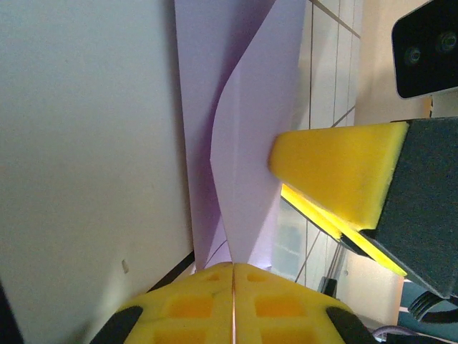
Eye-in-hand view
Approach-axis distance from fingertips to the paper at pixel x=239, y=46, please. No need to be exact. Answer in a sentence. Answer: The approach depth from the fingertips to the paper at pixel x=239, y=46 is about 0.05 m.
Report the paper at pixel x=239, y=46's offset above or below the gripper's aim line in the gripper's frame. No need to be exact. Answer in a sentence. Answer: The up/down offset of the paper at pixel x=239, y=46 from the tool axis, in the gripper's frame, is 0.07 m up.
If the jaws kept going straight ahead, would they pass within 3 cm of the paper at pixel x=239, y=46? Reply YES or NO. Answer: NO.
